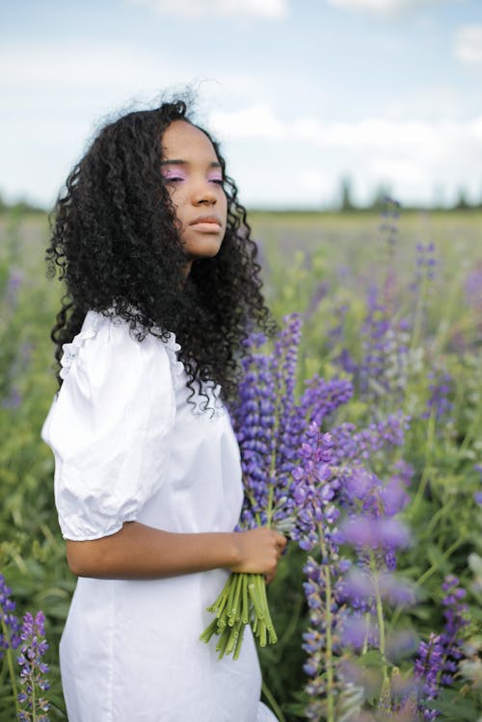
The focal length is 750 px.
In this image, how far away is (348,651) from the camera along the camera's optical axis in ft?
4.34

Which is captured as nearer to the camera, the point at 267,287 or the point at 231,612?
the point at 231,612

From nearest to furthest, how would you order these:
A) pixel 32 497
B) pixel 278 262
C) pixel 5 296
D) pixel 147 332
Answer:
pixel 147 332, pixel 32 497, pixel 5 296, pixel 278 262

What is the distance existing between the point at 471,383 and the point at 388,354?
1.52ft

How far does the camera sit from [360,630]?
1326 millimetres

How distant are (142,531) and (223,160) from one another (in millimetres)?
879

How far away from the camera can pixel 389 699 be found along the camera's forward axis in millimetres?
1122

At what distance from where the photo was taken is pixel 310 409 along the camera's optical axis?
1.68 m

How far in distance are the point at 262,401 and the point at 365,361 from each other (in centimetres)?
88

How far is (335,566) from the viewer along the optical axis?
117cm

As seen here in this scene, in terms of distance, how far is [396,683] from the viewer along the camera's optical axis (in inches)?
46.6

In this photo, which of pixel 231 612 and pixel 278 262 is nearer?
pixel 231 612

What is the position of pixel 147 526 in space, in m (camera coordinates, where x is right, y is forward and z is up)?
(-0.15, 1.24, -0.27)

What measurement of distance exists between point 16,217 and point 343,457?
3.31 metres

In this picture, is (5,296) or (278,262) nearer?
(5,296)

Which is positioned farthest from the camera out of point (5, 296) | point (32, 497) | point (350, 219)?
point (350, 219)

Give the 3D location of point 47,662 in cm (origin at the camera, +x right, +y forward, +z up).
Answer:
(-49, 190, -76)

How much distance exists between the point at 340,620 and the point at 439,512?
45.8 inches

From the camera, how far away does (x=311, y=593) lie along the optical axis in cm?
104

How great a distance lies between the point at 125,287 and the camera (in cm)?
134

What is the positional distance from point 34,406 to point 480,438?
6.08 feet

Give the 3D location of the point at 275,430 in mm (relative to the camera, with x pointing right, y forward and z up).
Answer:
(70, 1536, -143)

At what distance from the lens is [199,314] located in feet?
4.93
